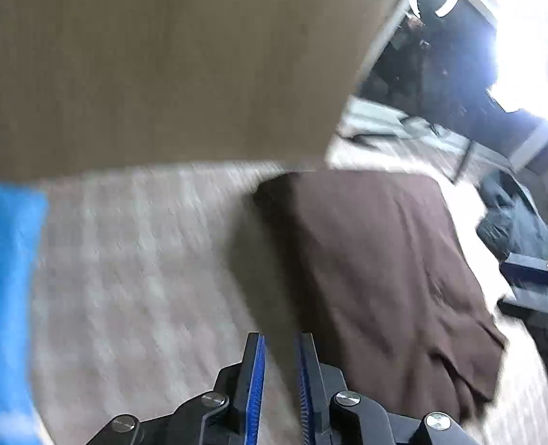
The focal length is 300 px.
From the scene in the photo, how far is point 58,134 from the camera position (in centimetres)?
19.6

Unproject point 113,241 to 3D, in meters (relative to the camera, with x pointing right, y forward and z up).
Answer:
(-0.138, 0.226, -0.012)

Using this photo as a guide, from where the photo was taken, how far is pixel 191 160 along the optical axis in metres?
0.29

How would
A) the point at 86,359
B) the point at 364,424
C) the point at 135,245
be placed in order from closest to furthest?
the point at 364,424
the point at 86,359
the point at 135,245

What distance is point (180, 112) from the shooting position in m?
0.24

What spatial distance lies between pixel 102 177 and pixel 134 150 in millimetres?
44

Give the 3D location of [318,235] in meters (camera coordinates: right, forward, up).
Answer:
(0.038, 0.248, -0.011)

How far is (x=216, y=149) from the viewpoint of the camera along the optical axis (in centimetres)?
28.9

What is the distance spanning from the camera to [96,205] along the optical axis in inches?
9.35

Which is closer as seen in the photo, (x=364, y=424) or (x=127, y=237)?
(x=364, y=424)

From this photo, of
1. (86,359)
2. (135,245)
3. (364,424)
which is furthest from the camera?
(135,245)

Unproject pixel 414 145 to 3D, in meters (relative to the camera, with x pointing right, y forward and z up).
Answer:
(0.278, 0.527, 0.162)

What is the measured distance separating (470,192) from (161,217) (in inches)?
22.59

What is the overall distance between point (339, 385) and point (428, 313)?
0.658 ft

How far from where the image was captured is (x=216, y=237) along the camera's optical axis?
0.846 feet

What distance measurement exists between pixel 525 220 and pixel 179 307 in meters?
0.59

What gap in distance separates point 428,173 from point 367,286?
350 millimetres

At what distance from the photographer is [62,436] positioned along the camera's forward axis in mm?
125

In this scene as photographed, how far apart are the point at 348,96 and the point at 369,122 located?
0.773ft

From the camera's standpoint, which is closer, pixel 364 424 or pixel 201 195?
pixel 364 424

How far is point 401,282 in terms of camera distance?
24.3 cm

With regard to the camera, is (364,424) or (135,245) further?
(135,245)

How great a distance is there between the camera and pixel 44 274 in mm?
188
